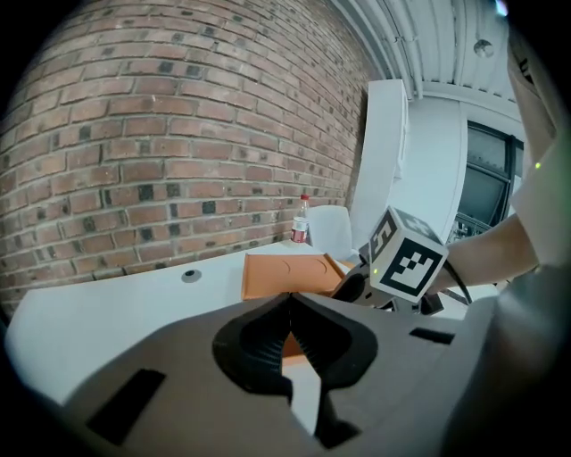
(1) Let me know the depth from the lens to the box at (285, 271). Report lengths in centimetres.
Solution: 32.0 cm
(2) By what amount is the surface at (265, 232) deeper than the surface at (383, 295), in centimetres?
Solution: 46.1 cm
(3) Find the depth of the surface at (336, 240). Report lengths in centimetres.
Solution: 84.4 cm
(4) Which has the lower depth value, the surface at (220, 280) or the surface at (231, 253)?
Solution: the surface at (220, 280)
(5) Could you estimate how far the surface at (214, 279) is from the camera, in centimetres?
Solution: 34.3 cm
